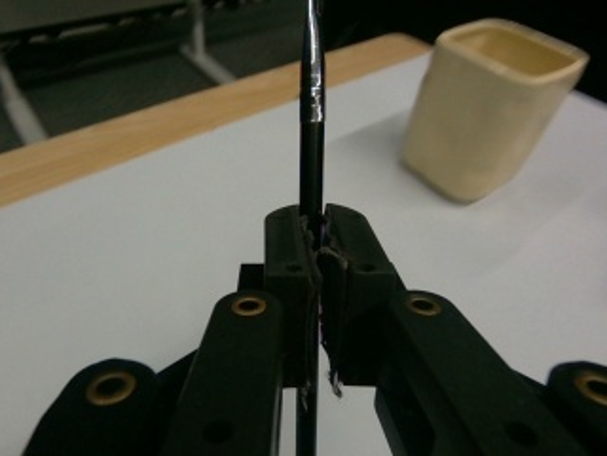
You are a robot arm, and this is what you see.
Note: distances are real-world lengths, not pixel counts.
Question: Measure the spot at pixel x=4, y=257 to the spot at pixel x=65, y=285, straight line.
Answer: 5.0 centimetres

Question: Measure the spot at pixel x=395, y=61 to the spot at pixel x=165, y=396, straight line.
Answer: 57.5 centimetres

Question: Measure the spot at pixel x=186, y=38 to the spot at pixel x=441, y=285, straight line.
Answer: 197.3 centimetres

Question: Judging by depth only, is the spot at pixel x=4, y=257 nearer to the viewer than the spot at pixel x=389, y=215? (Y/N)
Answer: Y

Question: What distance is the spot at pixel x=186, y=38 from the camera at?
Answer: 190.2 centimetres

Question: the depth at the spot at pixel x=165, y=396?
Answer: 6.1 centimetres

Question: which one closer to camera, the spot at pixel x=441, y=285 or the spot at pixel x=65, y=285?
Answer: The spot at pixel x=65, y=285

